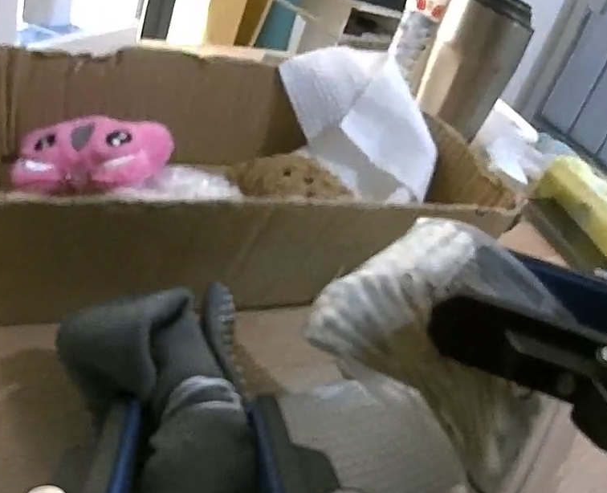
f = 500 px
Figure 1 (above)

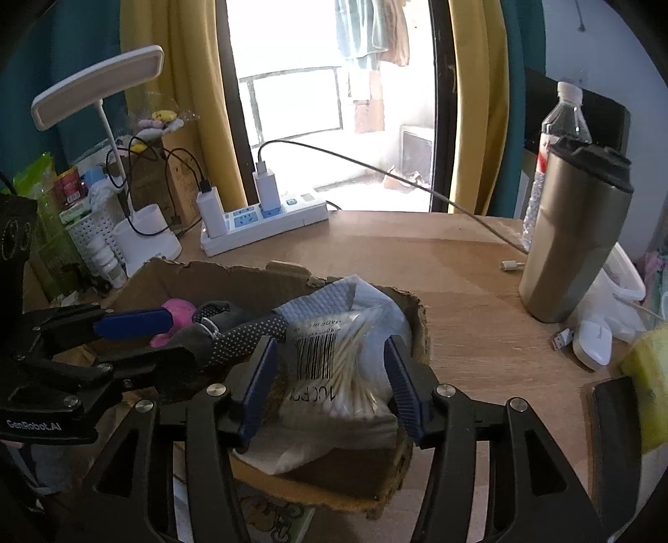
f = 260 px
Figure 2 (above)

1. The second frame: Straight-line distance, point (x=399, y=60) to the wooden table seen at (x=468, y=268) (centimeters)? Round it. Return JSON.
{"value_cm": 143}
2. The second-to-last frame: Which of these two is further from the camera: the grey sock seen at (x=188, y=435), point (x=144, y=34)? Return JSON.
{"value": "point (x=144, y=34)"}
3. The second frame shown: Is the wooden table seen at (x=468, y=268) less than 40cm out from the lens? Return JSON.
{"value": true}
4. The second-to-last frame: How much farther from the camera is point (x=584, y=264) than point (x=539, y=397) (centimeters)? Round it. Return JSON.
{"value_cm": 29}
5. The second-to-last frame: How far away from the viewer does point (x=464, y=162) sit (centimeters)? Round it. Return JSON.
{"value_cm": 29}
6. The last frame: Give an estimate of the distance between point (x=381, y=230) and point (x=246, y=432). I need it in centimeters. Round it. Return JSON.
{"value_cm": 31}
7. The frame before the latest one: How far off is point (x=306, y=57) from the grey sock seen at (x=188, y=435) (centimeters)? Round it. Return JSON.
{"value_cm": 24}
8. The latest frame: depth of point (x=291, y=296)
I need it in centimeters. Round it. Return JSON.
{"value_cm": 19}
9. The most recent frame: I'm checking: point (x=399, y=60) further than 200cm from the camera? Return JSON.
{"value": false}
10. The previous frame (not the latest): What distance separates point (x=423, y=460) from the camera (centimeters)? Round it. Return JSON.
{"value_cm": 12}
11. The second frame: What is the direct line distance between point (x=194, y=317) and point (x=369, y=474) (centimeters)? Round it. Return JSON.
{"value_cm": 17}
